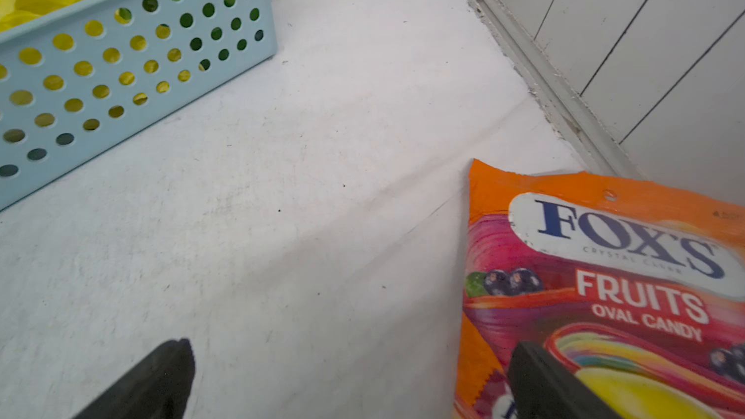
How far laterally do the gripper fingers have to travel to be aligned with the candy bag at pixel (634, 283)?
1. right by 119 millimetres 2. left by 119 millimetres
1
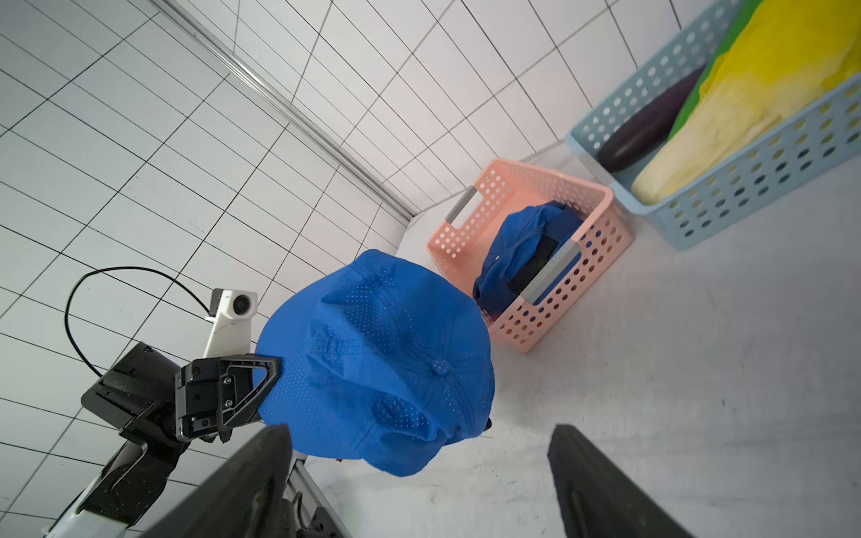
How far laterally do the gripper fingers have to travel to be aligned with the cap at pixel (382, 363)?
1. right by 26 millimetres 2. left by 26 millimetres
2
